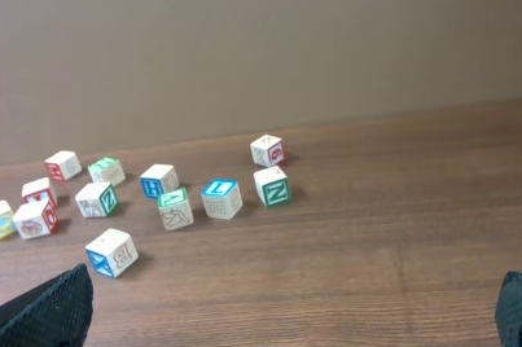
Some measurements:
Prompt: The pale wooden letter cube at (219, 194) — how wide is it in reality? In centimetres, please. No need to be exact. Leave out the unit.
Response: 4

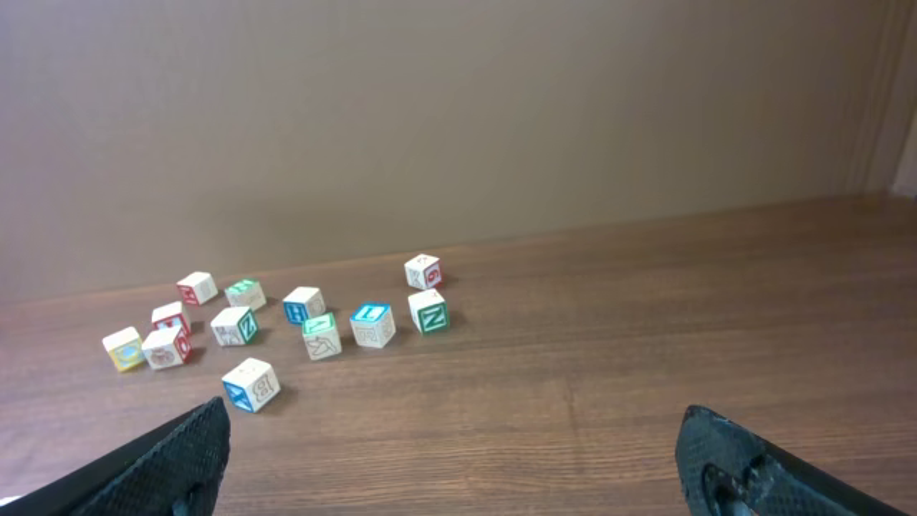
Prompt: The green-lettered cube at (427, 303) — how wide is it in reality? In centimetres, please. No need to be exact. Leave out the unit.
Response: 3

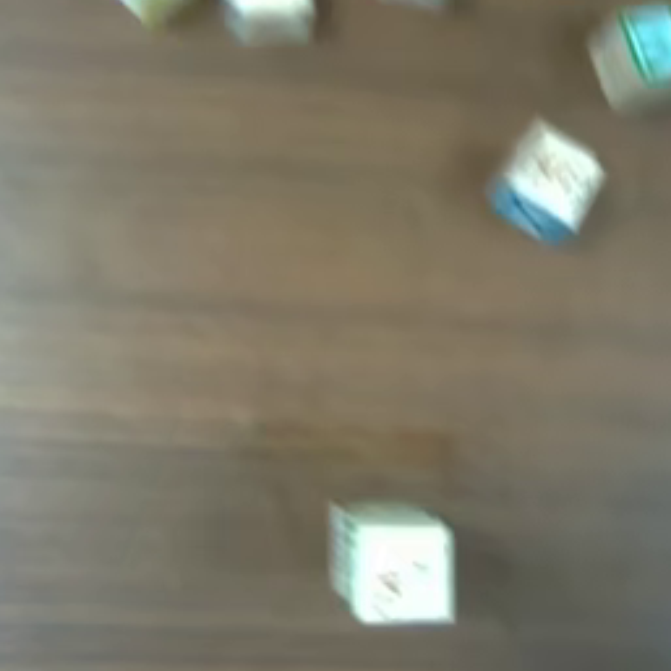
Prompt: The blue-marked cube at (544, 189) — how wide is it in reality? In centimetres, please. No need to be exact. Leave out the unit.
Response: 4

